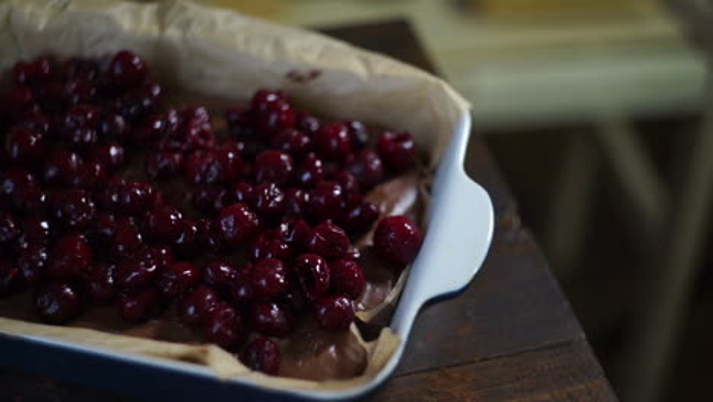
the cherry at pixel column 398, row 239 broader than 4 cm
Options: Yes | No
No

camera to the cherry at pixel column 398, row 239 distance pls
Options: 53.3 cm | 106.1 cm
53.3 cm

